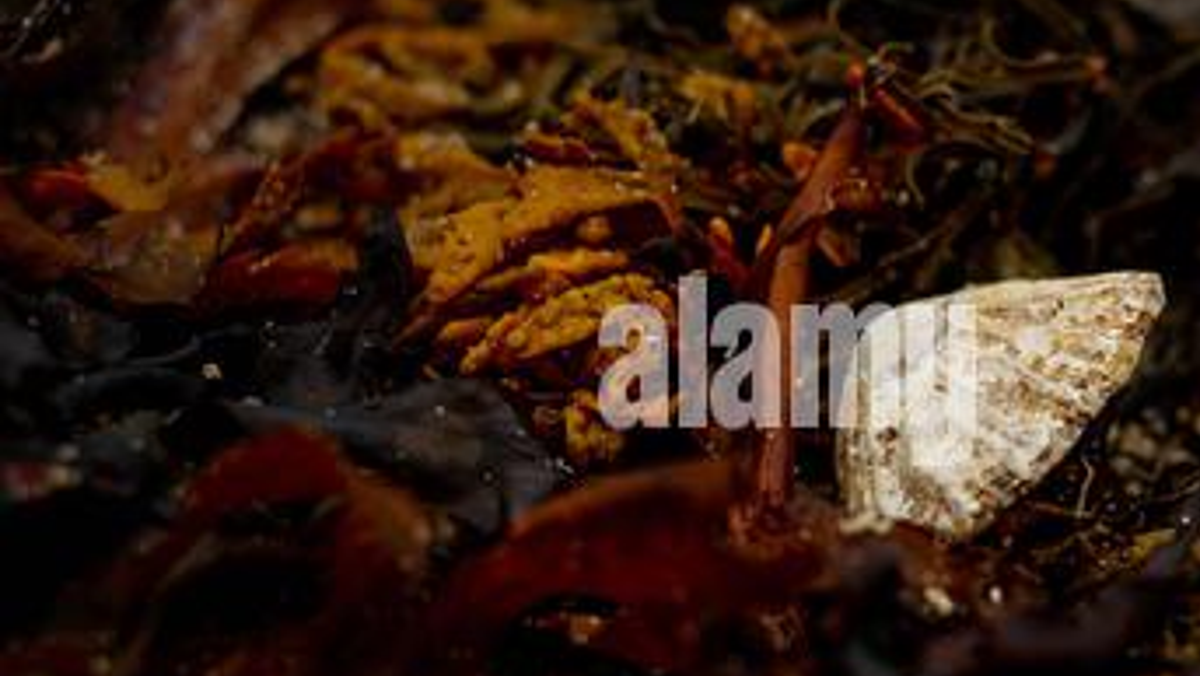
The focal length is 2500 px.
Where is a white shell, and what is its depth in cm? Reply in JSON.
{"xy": [984, 394], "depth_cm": 25.7}
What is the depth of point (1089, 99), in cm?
30.7
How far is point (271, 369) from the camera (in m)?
0.259
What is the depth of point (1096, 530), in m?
0.256
